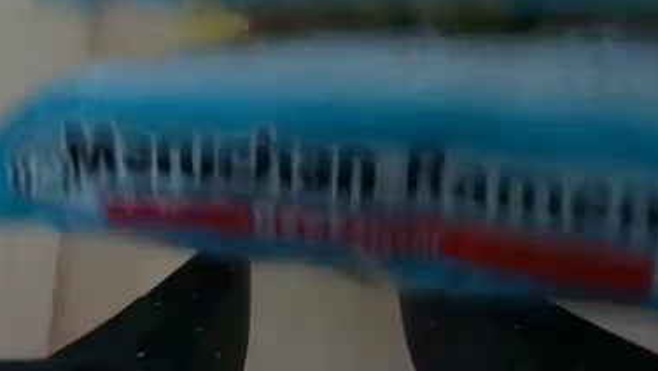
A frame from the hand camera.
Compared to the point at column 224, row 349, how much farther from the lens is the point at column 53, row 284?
About 10.5cm.
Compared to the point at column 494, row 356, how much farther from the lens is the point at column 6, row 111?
About 11.6cm.
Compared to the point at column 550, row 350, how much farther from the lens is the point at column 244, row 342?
About 3.0cm.
